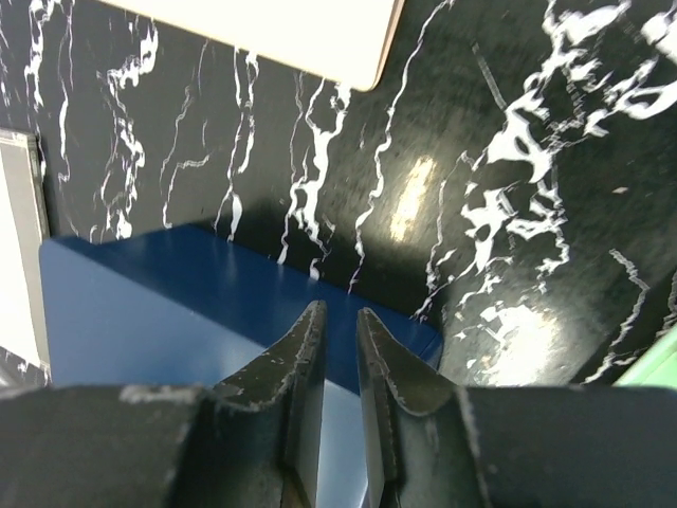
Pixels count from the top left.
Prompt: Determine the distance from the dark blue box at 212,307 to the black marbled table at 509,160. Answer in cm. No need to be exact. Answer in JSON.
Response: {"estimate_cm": 15}

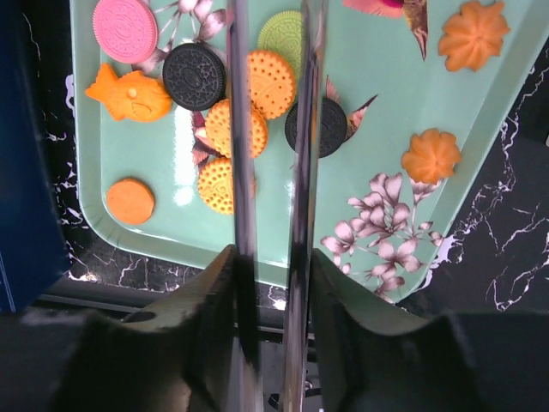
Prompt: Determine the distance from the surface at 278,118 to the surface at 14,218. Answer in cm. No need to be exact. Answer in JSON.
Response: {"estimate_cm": 22}

